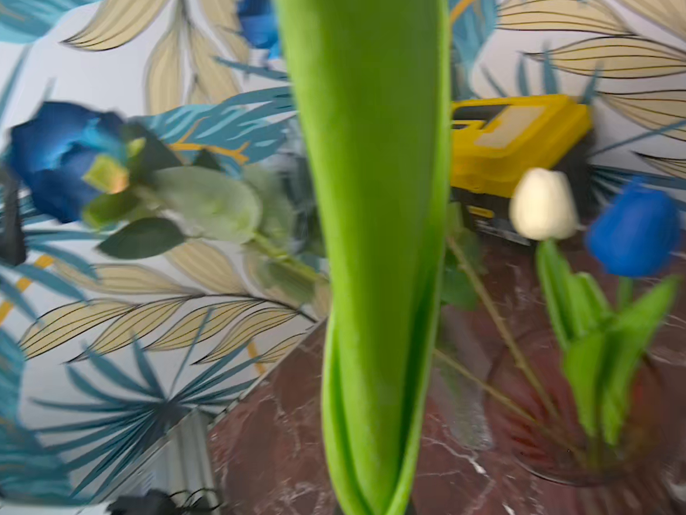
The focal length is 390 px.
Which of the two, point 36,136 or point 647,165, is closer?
point 36,136

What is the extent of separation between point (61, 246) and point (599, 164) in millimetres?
852

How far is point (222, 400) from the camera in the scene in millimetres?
844

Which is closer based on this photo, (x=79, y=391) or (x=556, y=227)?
(x=556, y=227)

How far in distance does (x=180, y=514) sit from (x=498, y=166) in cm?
58.4

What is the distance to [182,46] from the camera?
2.127 feet

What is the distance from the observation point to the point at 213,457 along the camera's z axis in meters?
0.693

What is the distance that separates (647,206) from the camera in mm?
175

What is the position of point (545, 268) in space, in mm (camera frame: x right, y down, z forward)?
(134, 7, 249)

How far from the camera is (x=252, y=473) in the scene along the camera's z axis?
617 millimetres

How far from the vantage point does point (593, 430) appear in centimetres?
23.8

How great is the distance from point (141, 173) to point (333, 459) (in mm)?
181

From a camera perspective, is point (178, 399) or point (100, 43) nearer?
point (100, 43)

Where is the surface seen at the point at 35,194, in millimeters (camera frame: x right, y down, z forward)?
(-154, -30, 211)

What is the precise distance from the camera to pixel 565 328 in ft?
0.790

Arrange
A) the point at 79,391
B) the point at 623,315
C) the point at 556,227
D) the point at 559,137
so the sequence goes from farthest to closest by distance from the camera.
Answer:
the point at 79,391
the point at 559,137
the point at 556,227
the point at 623,315

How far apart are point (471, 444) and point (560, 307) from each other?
0.278m

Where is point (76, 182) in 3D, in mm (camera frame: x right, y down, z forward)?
(-131, -34, 207)

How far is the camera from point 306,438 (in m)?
0.607

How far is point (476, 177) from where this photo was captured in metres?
0.560

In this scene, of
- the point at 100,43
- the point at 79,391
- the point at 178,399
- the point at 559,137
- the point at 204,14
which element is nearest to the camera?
the point at 559,137

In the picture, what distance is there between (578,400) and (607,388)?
24 millimetres

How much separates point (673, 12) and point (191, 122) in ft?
2.196
